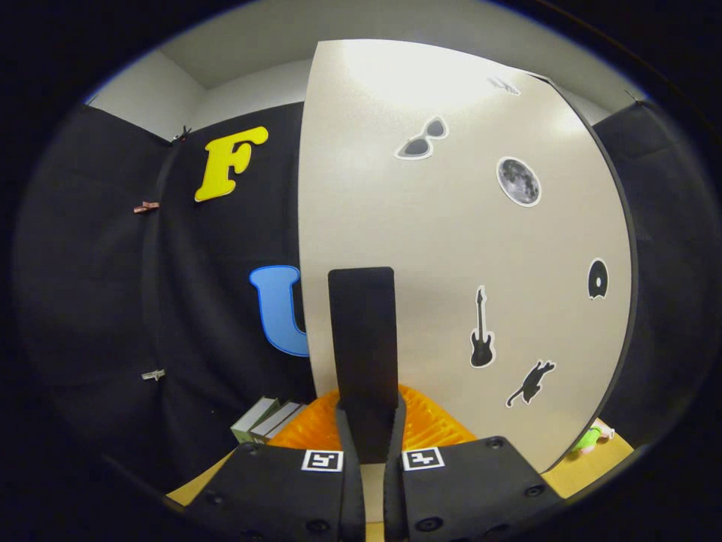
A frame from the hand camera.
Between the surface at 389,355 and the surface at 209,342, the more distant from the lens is the surface at 209,342.
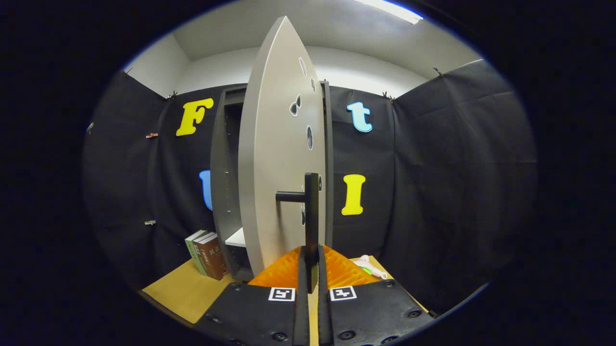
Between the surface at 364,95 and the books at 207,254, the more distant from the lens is the surface at 364,95.
